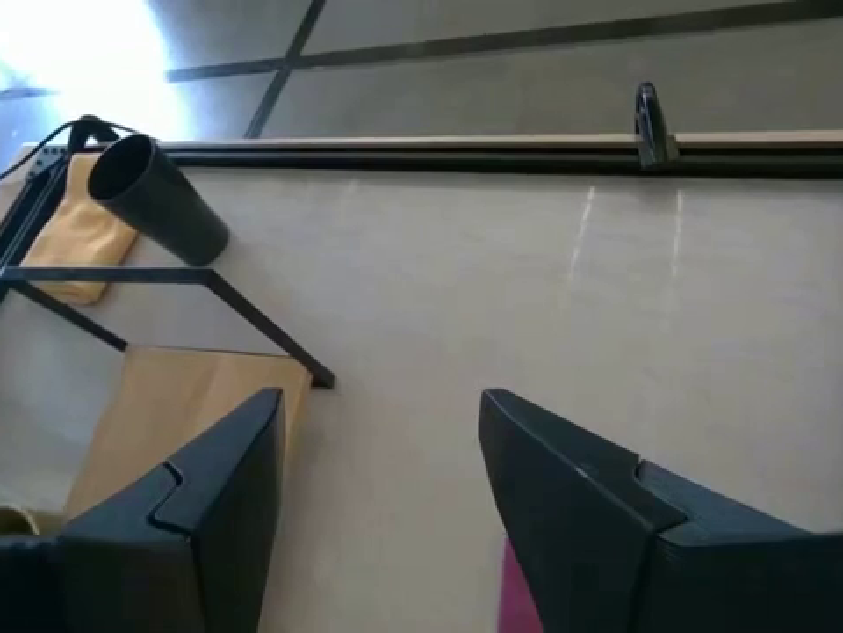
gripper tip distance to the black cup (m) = 0.445
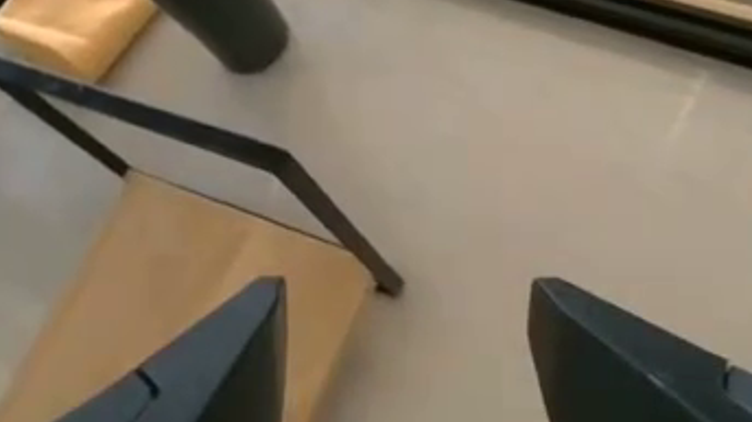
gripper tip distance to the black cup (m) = 0.407
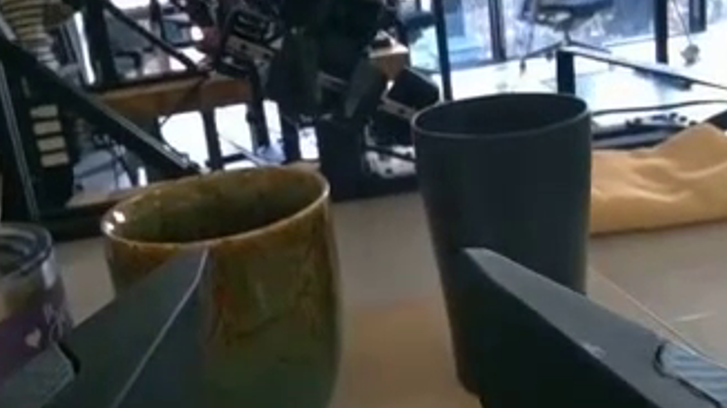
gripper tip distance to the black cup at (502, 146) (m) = 0.203
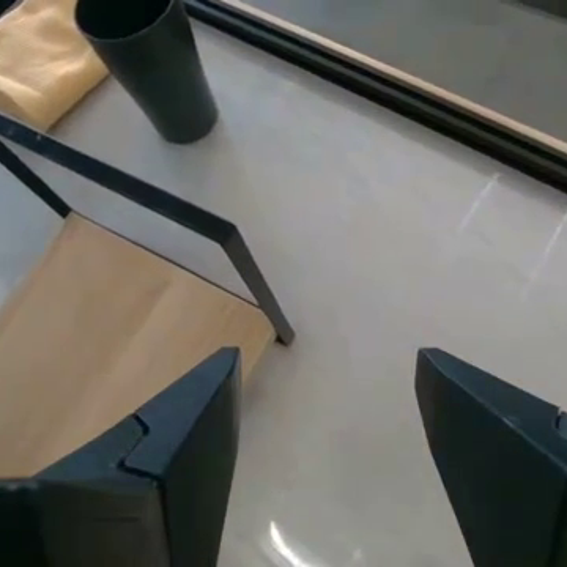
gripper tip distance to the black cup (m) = 0.357
